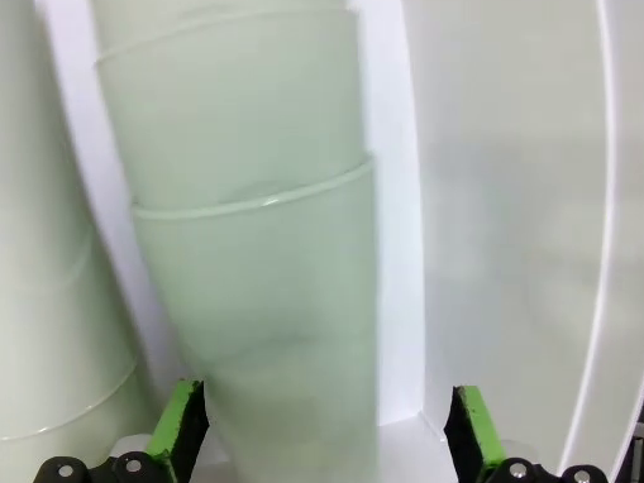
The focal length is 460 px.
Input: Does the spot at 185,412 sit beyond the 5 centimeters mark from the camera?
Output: yes
